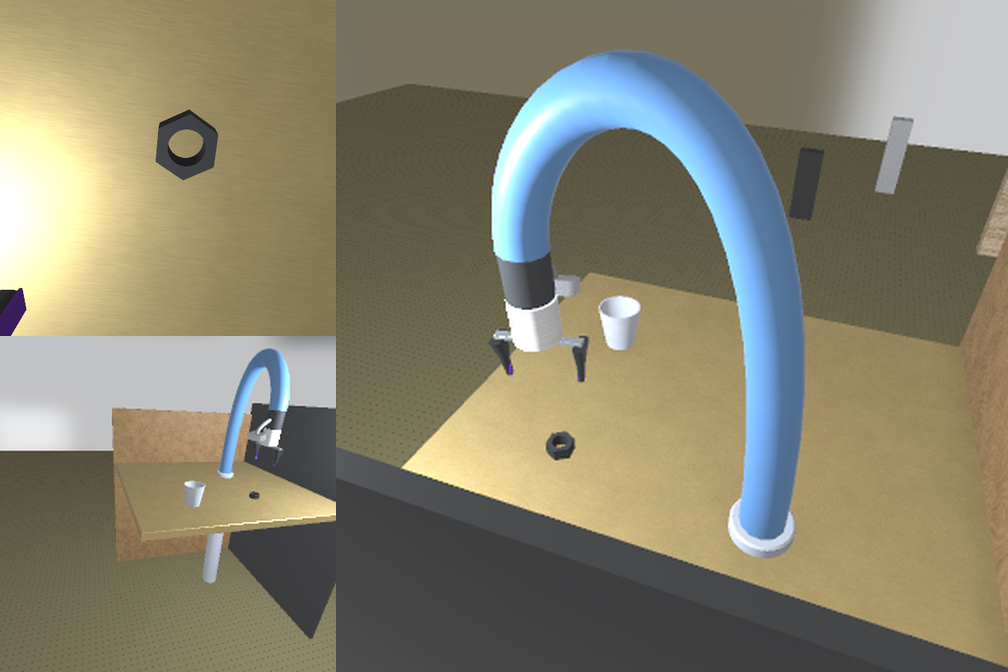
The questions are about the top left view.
Find the depth of pixel column 68, row 280.
(1) 5.7 in
(2) 11.4 in
(2)
I'd like to know the distance between pixel column 223, row 182 and the nut at column 191, row 163.
(1) 1.4 in
(2) 2.2 in
(1)
How much farther from the camera is pixel column 223, row 182 than pixel column 274, row 5?
(1) 9.5 in
(2) 1.4 in
(3) 2.7 in
(4) 5.1 in
(2)
From the camera, how far is pixel column 95, row 94?
(1) 4.5 in
(2) 9.7 in
(2)
How far from pixel column 304, row 287 is pixel column 68, row 280?
(1) 7.4 in
(2) 4.2 in
(1)
Tell me the distance between the camera and pixel column 214, row 272.
(1) 11.2 in
(2) 5.3 in
(3) 49.9 in
(4) 23.7 in
(1)
